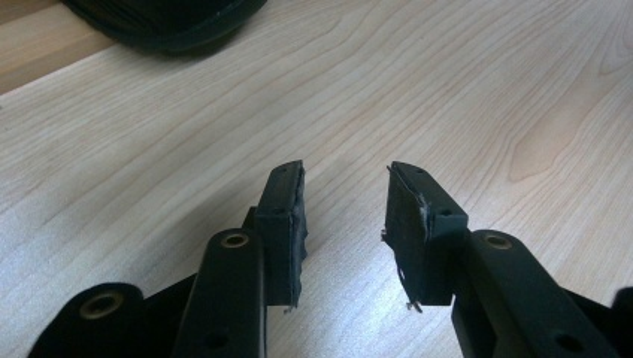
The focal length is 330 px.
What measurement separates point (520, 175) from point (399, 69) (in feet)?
0.291

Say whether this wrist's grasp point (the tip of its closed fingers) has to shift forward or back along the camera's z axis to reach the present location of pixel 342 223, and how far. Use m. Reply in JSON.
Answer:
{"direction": "forward", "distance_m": 0.037}

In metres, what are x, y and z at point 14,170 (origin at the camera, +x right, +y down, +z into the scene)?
(-0.115, -0.003, 0.122)

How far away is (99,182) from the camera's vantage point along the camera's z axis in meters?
0.128

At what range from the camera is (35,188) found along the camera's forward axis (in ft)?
0.399

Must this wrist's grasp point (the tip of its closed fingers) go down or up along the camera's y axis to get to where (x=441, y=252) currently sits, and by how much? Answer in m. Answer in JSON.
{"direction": "down", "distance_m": 0.022}

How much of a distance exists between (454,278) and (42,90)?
0.555 feet

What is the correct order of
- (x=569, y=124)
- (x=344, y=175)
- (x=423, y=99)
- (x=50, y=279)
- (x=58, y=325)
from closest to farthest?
(x=58, y=325) → (x=50, y=279) → (x=344, y=175) → (x=423, y=99) → (x=569, y=124)

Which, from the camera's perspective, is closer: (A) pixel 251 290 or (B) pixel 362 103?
(A) pixel 251 290

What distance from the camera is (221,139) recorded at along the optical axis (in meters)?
0.145

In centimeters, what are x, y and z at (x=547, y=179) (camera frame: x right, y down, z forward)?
(12.9, 0.0, 18.1)

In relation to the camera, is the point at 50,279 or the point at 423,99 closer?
the point at 50,279

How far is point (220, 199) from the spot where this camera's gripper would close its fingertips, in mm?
55

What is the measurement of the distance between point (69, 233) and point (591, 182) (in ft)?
0.861

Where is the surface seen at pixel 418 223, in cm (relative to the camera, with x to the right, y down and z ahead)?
(2.5, 1.1, 7.8)

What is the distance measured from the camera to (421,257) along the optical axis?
7.7cm

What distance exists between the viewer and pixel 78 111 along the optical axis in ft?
0.442

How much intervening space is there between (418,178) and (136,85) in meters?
0.129

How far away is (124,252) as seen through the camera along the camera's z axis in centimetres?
12.2

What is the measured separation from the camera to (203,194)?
5.33 inches

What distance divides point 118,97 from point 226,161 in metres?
0.054

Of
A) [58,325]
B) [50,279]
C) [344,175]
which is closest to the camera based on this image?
[58,325]

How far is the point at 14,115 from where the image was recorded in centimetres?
12.8

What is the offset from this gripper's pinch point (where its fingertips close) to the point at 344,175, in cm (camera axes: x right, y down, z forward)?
(0.8, 0.3, 4.5)

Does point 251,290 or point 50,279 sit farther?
point 50,279

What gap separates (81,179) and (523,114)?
9.05 inches

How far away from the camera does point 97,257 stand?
0.391ft
